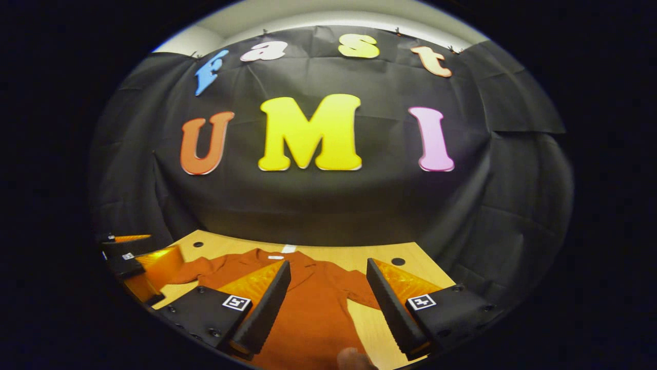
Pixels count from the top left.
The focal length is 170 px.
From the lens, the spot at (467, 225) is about 580 mm away.
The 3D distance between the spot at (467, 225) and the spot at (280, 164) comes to 898 mm.
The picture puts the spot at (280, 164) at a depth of 536 mm.
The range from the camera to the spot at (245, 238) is 665 mm.
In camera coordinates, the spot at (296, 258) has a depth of 524 mm.
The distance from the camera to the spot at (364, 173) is 545 mm.
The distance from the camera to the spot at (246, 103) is 504 mm.
